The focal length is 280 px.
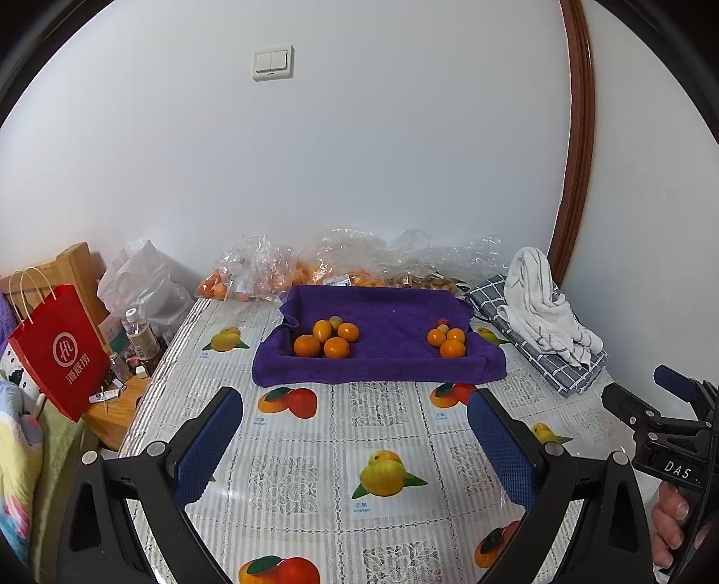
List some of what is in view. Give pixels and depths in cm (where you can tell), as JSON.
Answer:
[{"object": "red paper bag", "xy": [61, 346]}, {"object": "purple towel", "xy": [382, 355]}, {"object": "fruit-print tablecloth", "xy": [378, 454], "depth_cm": 30.2}]

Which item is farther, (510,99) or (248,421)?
(510,99)

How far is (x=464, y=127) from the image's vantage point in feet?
1.63

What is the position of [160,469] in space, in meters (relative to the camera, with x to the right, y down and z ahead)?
(-0.055, 0.045, 0.054)

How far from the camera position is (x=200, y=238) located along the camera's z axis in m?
0.61

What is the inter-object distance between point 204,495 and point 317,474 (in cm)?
14.0

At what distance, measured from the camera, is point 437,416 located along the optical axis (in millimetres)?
350

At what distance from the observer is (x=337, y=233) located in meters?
0.59

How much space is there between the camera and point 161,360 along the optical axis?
1.303ft

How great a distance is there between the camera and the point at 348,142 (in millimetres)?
518

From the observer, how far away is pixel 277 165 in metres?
0.53

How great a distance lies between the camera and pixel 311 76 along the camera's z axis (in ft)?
1.39

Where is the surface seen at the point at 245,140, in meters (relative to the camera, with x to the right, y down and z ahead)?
(-0.244, -0.380, 0.493)

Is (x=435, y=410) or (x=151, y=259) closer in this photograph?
(x=435, y=410)

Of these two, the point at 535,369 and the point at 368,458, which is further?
the point at 535,369

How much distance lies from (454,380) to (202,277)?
2.173 ft

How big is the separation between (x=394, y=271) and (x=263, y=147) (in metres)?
0.41

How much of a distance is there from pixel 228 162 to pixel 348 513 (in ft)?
2.24
